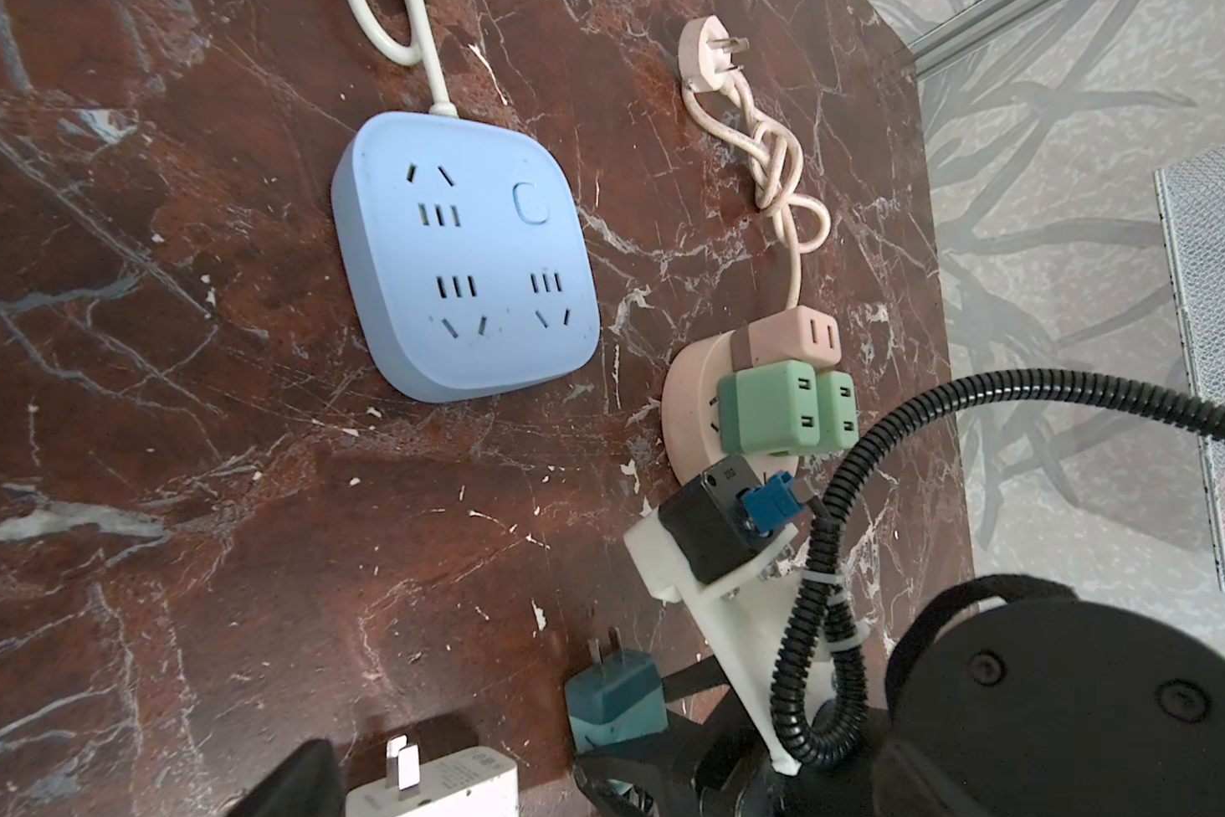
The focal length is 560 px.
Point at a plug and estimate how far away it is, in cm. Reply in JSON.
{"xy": [705, 40], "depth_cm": 33.9}
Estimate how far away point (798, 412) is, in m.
0.279
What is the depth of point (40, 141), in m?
0.162
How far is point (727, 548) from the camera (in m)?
0.182
